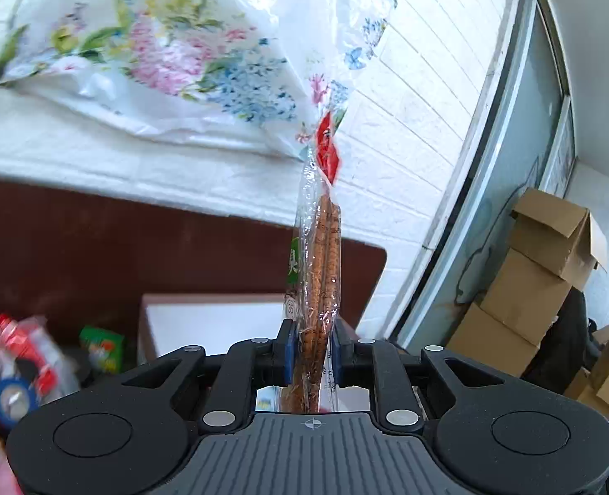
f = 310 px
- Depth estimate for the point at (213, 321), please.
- 43.9 cm
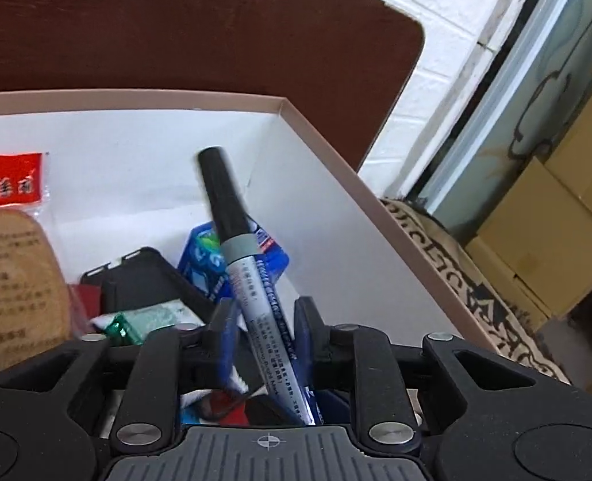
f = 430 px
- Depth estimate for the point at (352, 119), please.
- 42.8 cm
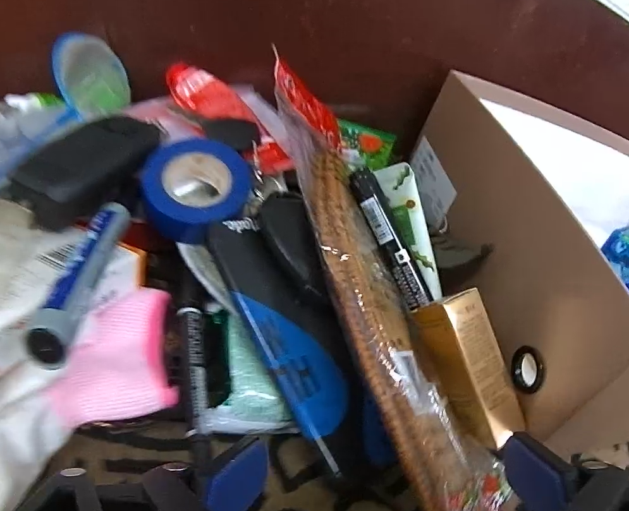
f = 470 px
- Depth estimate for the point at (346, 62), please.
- 34.6 cm
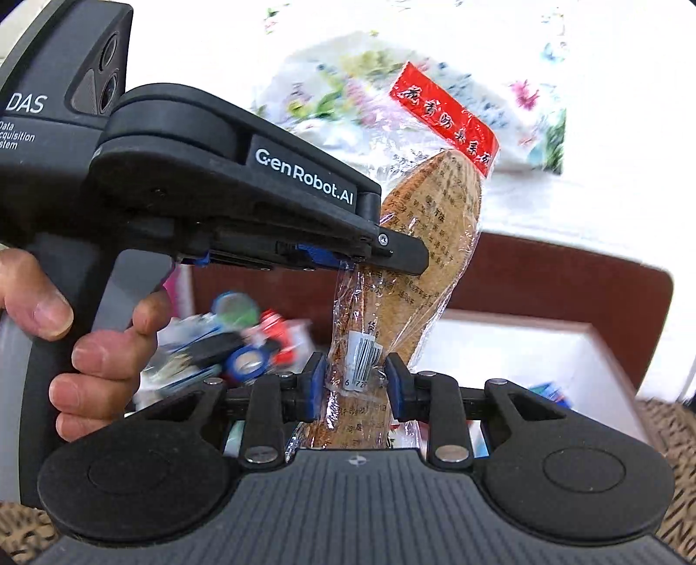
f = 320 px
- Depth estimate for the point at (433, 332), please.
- 45.6 cm
